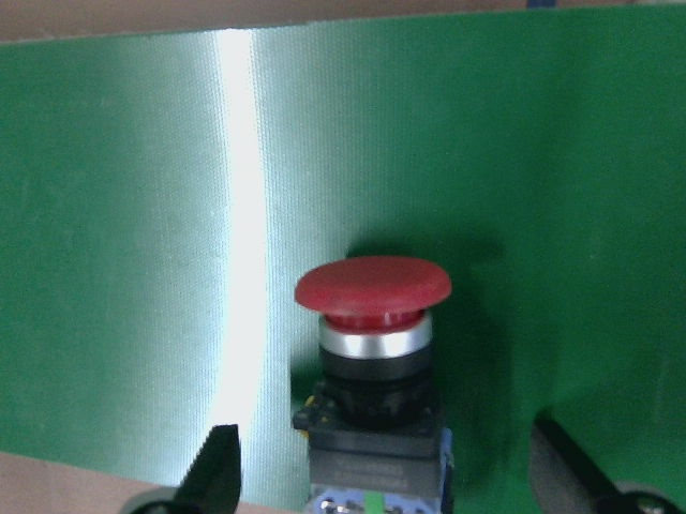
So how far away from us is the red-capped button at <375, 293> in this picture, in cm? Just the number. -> 11.7
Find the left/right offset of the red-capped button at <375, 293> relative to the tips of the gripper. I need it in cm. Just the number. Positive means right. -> -0.4
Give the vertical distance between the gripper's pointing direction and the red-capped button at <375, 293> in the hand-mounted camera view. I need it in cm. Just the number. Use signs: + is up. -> 5.3
